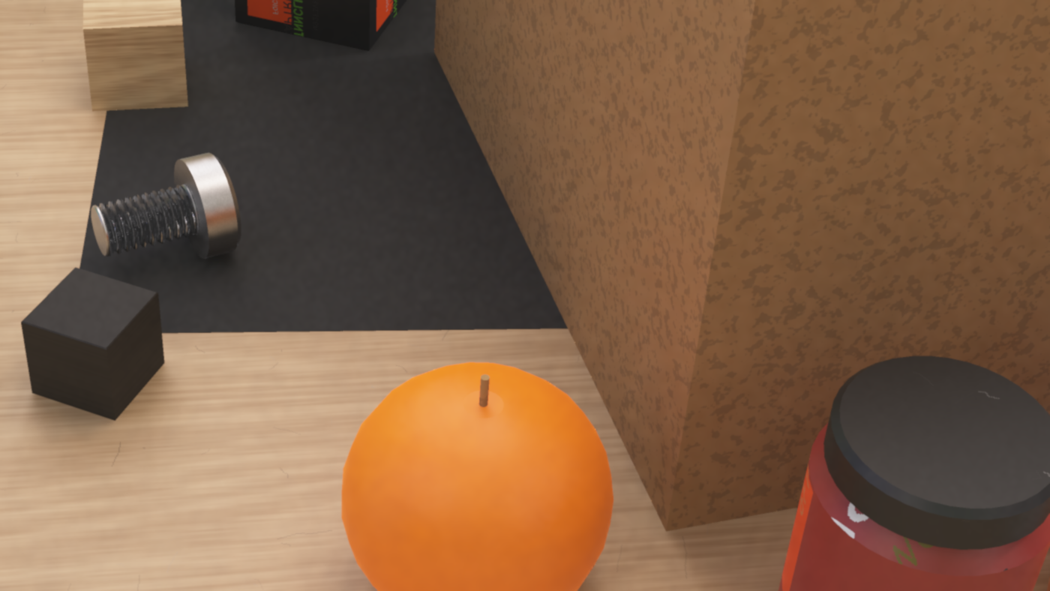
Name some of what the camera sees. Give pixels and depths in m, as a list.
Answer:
- block (94, 343): 0.557 m
- jar (925, 484): 0.436 m

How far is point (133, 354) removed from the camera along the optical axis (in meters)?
0.574

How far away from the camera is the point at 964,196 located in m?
0.496

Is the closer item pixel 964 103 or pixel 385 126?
pixel 964 103

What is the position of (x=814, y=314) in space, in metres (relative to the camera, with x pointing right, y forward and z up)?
(0.086, 0.509, -0.006)

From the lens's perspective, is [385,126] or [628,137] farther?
[385,126]

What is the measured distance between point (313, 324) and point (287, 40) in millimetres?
199

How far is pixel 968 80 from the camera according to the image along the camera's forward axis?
0.468 metres

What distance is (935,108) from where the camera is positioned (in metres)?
0.471

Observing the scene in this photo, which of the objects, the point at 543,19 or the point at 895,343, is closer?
the point at 895,343

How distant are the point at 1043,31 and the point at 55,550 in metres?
0.329

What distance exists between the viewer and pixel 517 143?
660 mm

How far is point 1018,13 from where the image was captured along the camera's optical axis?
45.8cm

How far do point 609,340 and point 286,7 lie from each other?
270 mm

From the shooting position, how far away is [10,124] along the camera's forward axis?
2.320 feet

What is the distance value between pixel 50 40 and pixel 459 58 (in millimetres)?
185

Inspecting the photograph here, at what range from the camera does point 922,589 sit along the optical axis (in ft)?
1.458

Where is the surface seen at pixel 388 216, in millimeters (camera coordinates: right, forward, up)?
(-54, 674, 31)
